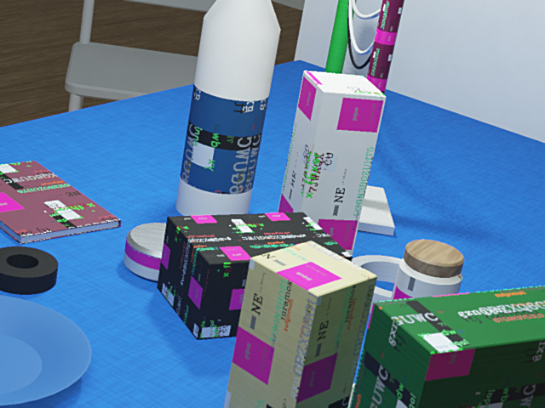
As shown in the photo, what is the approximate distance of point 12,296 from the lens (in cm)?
113.0

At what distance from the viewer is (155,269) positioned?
119.8 centimetres

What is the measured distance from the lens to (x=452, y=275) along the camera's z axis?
3.614ft

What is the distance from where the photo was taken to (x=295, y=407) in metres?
0.850

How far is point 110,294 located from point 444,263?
0.333m

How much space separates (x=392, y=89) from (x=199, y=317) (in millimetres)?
1038

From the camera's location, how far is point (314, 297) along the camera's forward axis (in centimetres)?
81.9

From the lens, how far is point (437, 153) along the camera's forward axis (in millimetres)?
1769

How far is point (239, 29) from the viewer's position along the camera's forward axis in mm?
1287

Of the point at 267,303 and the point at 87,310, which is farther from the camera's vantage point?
the point at 87,310

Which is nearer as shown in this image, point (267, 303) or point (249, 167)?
point (267, 303)

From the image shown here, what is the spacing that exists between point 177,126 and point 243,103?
1.235 feet

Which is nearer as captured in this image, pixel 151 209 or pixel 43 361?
pixel 43 361

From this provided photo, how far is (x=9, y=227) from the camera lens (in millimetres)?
1251

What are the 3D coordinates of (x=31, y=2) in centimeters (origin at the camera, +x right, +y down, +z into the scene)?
(-111.6, -93.4, 542.7)

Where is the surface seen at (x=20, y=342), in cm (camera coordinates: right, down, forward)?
(-22.5, 12.4, 104.4)

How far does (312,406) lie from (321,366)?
34mm
